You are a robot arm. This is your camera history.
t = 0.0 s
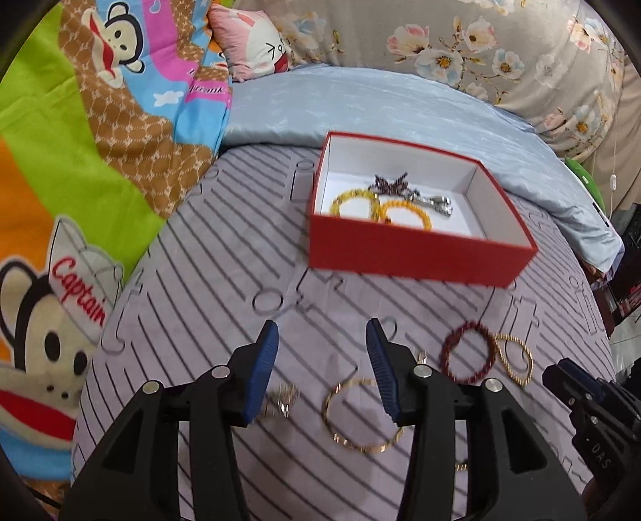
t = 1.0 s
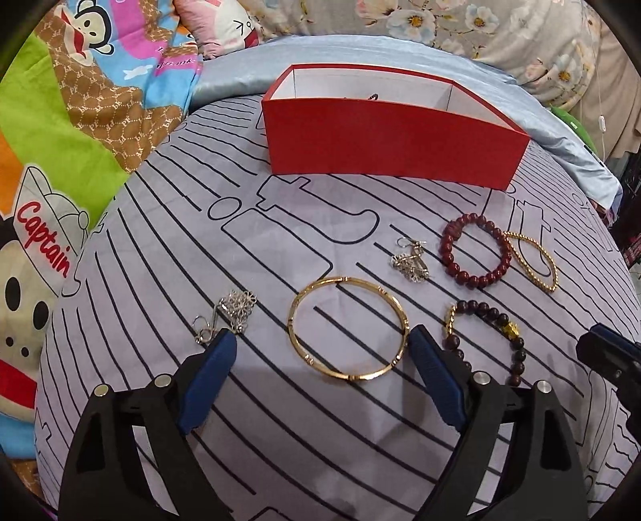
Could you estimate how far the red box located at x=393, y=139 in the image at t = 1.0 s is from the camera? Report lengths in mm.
Around 163mm.
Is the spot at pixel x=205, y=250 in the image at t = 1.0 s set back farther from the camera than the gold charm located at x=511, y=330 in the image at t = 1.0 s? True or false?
True.
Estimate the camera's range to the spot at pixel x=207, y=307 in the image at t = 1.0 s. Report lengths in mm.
Around 125mm.
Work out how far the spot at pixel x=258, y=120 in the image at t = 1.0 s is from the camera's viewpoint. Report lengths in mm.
Around 264mm.
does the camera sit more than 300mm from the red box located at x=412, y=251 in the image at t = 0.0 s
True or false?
False.
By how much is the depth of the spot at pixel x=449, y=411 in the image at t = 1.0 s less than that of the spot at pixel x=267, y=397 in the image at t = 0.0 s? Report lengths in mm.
94mm.
